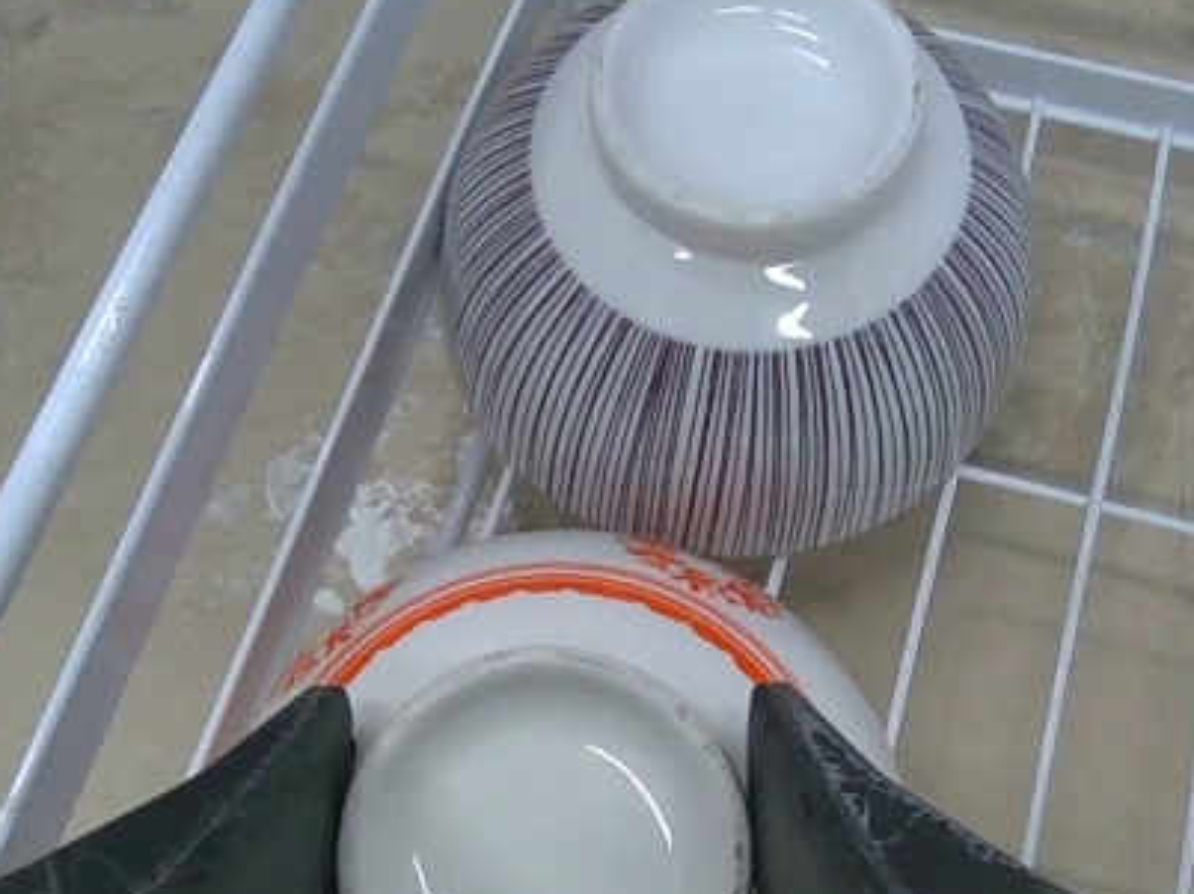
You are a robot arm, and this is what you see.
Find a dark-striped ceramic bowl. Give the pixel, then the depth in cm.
(738, 286), 17.0 centimetres
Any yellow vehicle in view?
nope
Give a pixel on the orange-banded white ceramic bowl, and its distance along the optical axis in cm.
(539, 871), 13.6 centimetres
